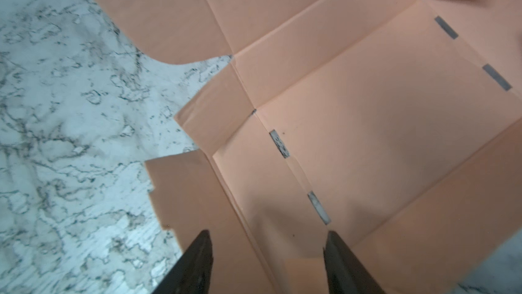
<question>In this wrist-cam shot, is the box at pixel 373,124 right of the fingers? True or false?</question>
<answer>True</answer>
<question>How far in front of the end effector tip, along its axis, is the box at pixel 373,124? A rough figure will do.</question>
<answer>0.07 meters</answer>
